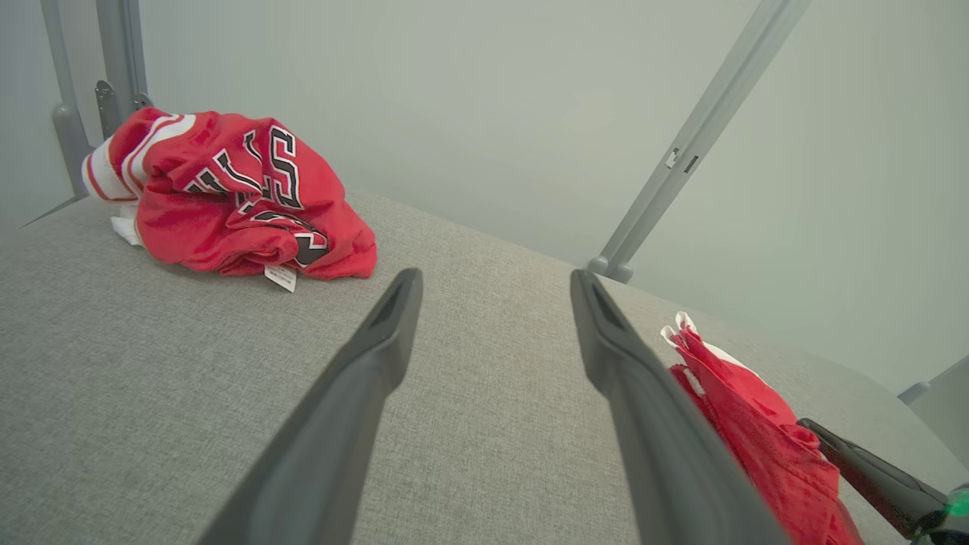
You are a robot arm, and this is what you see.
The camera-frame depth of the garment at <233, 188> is 9.5 inches.
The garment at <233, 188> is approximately 4.4 inches in width.
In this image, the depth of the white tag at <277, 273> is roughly 10.2 inches.
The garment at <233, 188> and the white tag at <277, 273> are 2.5 inches apart.
